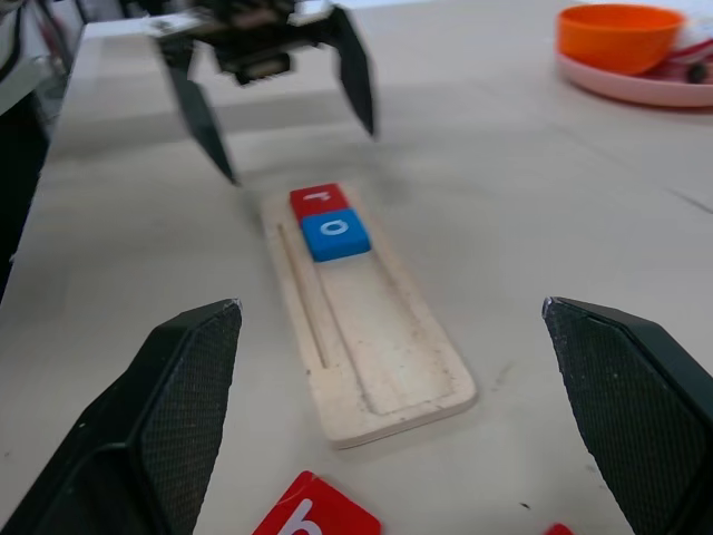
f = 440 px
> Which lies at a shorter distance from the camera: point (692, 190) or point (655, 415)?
That would be point (655, 415).
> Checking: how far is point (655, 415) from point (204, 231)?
Best guess: 23.1 centimeters.
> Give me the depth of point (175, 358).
The depth is 6.8 centimeters.
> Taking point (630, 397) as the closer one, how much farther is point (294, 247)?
It's 16.0 centimeters farther away.
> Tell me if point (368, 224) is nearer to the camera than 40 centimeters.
yes
